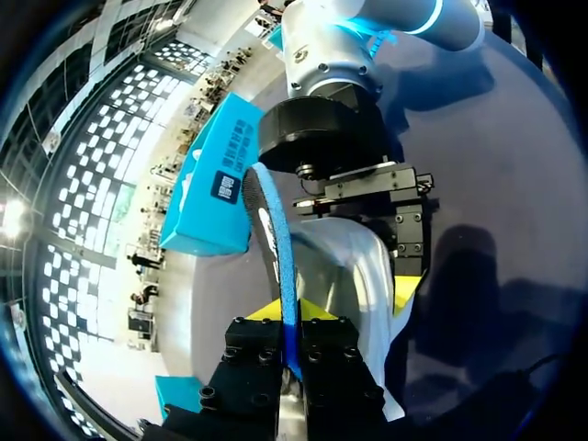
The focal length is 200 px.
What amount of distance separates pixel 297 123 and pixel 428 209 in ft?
0.491

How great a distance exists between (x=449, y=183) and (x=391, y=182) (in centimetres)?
9.4

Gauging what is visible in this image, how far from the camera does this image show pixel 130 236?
5192 mm

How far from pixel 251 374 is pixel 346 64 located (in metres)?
0.208

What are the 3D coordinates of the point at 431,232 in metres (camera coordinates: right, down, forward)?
(0.130, 0.007, 0.149)

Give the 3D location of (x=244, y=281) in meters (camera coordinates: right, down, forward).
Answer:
(-0.088, 0.104, 0.342)

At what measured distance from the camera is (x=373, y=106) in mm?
132

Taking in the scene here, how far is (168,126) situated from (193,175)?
8629 mm

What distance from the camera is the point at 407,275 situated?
11.3 centimetres

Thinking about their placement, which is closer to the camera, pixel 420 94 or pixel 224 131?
pixel 420 94

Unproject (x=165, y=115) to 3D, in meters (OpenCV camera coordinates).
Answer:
(-5.261, -4.567, 5.856)

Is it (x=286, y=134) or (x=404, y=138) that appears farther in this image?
(x=404, y=138)

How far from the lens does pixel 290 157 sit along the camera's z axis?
0.111 metres

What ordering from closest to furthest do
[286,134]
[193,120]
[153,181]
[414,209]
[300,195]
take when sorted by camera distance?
1. [286,134]
2. [414,209]
3. [300,195]
4. [153,181]
5. [193,120]

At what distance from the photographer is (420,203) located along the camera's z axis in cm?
11.1

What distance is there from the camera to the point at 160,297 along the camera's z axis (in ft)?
17.093

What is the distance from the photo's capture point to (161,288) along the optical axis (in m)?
5.302

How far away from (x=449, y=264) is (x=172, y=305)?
5552 mm

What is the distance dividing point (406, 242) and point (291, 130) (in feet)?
0.337

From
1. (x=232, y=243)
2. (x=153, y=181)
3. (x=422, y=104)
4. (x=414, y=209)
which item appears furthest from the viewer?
(x=153, y=181)

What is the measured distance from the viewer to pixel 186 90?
19.537 feet

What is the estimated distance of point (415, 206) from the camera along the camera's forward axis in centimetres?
11.3
